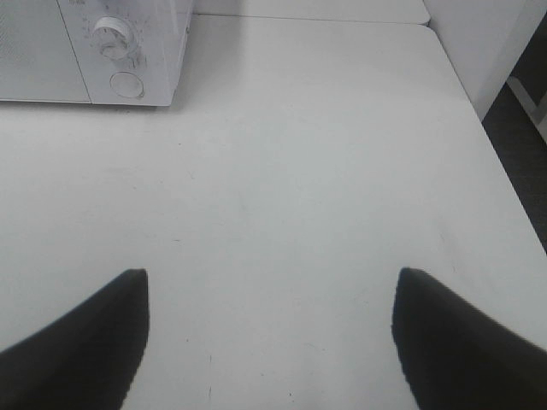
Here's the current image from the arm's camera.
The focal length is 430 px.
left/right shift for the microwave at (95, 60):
0.181 metres to the left
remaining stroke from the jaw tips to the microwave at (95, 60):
0.379 metres
